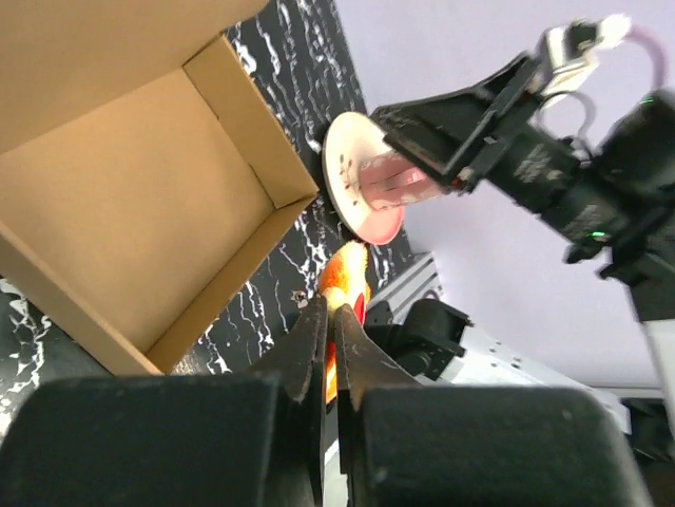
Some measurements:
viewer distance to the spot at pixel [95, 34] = 0.212 meters.
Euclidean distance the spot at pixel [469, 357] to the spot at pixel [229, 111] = 0.371 meters.
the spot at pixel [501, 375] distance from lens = 0.449 meters.
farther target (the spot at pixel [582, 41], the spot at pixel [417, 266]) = The spot at pixel [417, 266].
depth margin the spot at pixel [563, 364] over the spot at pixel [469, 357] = 0.293 meters.
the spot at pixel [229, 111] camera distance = 0.429 meters.
